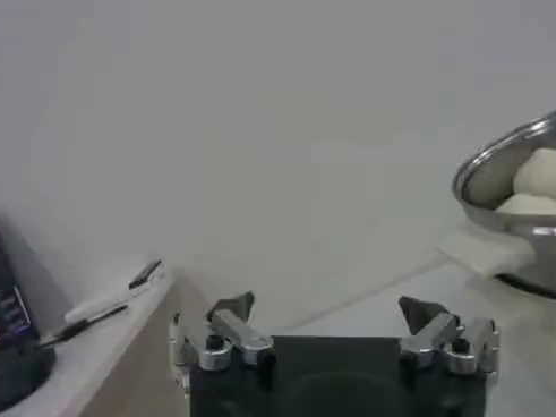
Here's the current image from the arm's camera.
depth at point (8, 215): 73.9 centimeters
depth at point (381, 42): 58.9 centimeters
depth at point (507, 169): 42.9 centimeters
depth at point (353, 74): 60.6 centimeters
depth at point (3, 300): 71.0 centimeters
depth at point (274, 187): 66.3 centimeters
